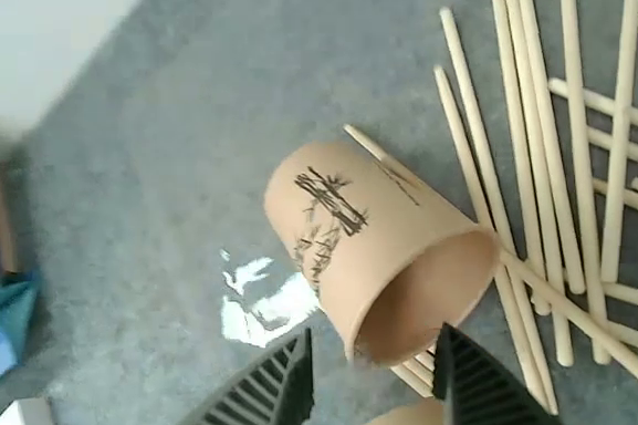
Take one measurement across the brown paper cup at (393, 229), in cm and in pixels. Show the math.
Physical span ≈ 6.2 cm
Edges: (308, 279), (445, 200)
Span in the image = sqrt((445 - 308)^2 + (279 - 200)^2) = 158 px
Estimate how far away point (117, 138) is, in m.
0.39
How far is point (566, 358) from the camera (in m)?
0.19
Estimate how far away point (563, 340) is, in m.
0.19
